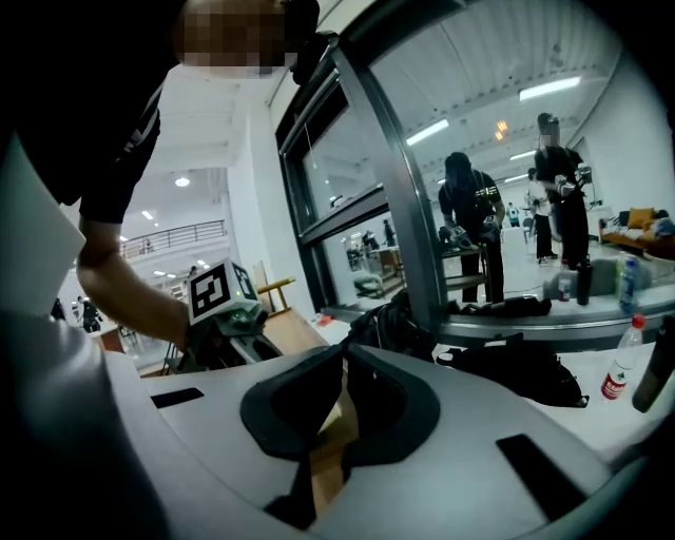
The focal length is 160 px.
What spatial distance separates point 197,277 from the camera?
0.498 feet

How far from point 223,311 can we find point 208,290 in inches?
1.23

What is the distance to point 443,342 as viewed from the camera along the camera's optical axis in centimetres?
55.1

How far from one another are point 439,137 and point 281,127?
50.98 inches

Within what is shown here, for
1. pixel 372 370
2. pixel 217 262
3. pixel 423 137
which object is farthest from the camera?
pixel 423 137

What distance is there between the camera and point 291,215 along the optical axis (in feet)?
4.096

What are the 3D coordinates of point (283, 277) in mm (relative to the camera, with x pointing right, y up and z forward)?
(-466, -78, 1174)

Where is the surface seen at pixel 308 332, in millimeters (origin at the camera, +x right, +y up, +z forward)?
(-95, -173, 401)

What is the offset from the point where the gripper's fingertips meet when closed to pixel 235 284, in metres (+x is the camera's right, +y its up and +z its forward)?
(-0.116, 0.034, 0.053)

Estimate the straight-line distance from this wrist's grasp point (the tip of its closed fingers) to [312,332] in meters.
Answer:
0.318

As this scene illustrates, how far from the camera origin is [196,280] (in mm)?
150

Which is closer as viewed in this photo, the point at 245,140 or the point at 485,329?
the point at 485,329

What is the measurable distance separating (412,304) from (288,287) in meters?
0.923

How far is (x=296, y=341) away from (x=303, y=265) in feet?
3.127

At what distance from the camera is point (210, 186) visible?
395.0 centimetres

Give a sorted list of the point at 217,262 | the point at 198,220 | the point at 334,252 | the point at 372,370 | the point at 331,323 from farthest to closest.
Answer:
the point at 198,220, the point at 334,252, the point at 331,323, the point at 217,262, the point at 372,370

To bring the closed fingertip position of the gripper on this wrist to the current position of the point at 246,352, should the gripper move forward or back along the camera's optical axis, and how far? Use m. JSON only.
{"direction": "forward", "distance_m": 0.034}

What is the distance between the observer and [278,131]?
1.115 meters

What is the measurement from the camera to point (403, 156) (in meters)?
0.526

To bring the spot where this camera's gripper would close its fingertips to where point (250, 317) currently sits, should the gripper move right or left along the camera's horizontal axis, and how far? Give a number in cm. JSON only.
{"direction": "left", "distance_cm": 11.3}

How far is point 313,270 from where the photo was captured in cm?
132.5

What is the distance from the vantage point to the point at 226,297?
5.65 inches

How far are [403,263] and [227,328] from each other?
58.1 centimetres

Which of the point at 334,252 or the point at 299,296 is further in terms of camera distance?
the point at 334,252

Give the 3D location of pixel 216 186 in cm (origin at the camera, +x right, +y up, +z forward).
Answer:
(-416.9, 267.5, 406.1)

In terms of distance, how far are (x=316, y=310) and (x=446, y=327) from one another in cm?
99.1

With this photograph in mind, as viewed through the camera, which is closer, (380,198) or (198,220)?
(380,198)
